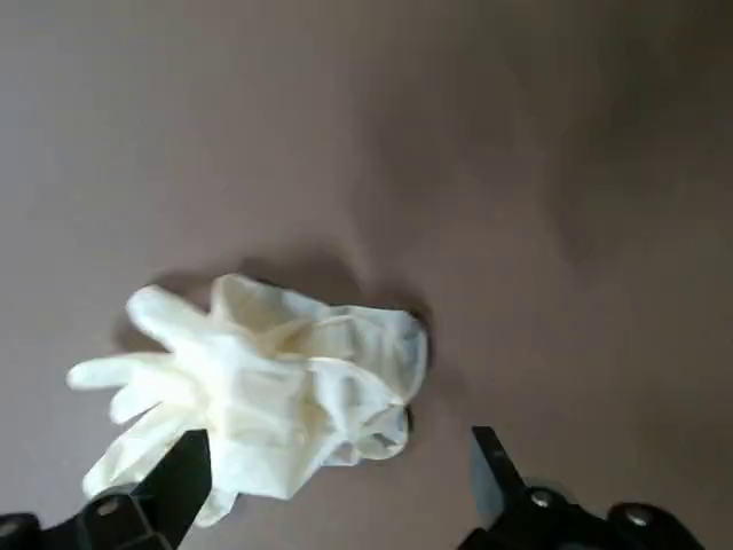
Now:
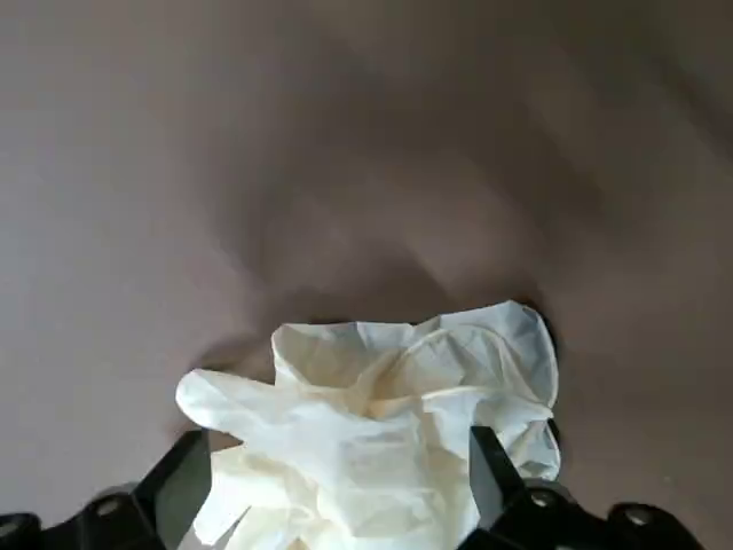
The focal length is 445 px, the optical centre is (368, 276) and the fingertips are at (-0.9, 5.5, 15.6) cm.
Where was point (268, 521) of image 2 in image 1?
[174, 411]
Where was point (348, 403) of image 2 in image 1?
[258, 344]
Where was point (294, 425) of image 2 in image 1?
[210, 348]
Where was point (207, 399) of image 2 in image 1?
[157, 309]
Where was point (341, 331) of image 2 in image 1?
[272, 292]
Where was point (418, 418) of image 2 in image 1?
[302, 372]
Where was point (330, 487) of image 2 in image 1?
[222, 400]
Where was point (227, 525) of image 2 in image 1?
[137, 411]
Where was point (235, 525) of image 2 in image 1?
[144, 412]
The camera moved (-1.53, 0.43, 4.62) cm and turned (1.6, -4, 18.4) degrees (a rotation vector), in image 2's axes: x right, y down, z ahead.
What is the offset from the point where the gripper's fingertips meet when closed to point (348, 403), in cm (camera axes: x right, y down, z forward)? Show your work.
Match in image 1: (258, 344)
Lens distortion: small
Corrected for the turn = (258, 344) rotated by (-1.6, 4, -18.4) degrees = (318, 382)
Parallax in x = 318 - 348 = -30 px
Pixels from centre = 318 - 368 = -50 px
Depth = (focal length * move right - pixels from centre * move ahead) / parallax = (445 * (-1.53) - (-50) * 4.62) / (-30) = (-680.85 - (-231)) / (-30) = -449.85 / (-30) = 15.0 cm
Right of the camera = (x - centre x) * depth / focal length = (348 - 368) * 15.0 / 445 = -0.7 cm
Down from the camera = (y - centre y) * depth / focal length = (403 - 276) * 15.0 / 445 = 4.3 cm
Offset = (right, down, depth) - fingertips = (-0.7, 4.3, 15.0) - (-0.9, 5.5, 15.6) = (0.2, -1.2, -0.6) cm
Between the fingers? maybe
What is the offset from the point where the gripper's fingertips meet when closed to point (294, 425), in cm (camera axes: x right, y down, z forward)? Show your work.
Match in image 1: (210, 348)
Lens distortion: small
Corrected for the turn = (210, 348) rotated by (-1.6, 4, -18.4) degrees = (275, 400)
Parallax in y = 400 - 425 = -25 px
Pixels from centre = 400 - 276 = 124 px
Depth = (focal length * move down - pixels from centre * move ahead) / parallax = (445 * 0.43 - 124 * 4.62) / (-25) = (191.35 - 572.88) / (-25) = -381.53 / (-25) = 15.3 cm
Right of the camera = (x - centre x) * depth / focal length = (294 - 368) * 15.3 / 445 = -2.5 cm
Down from the camera = (y - centre y) * depth / focal length = (425 - 276) * 15.3 / 445 = 5.1 cm
Offset = (right, down, depth) - fingertips = (-2.5, 5.1, 15.3) - (-0.9, 5.5, 15.6) = (-1.6, -0.4, -0.3) cm
Between the fingers? yes
